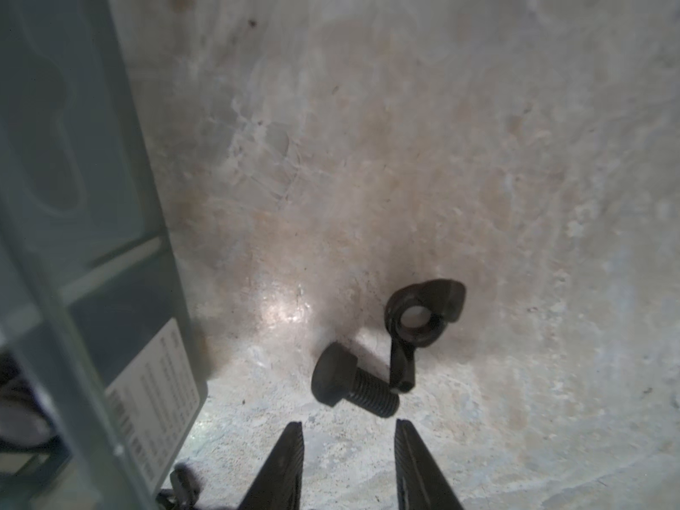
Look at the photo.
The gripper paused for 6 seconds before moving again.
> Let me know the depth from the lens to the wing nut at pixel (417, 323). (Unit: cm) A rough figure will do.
10 cm
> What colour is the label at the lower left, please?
The label is white.
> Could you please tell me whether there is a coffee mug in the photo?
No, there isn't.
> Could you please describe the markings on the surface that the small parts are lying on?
It has a mottled, blotchy pattern with scuffs and small specks.
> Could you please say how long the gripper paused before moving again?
The gripper paused for 6 seconds.
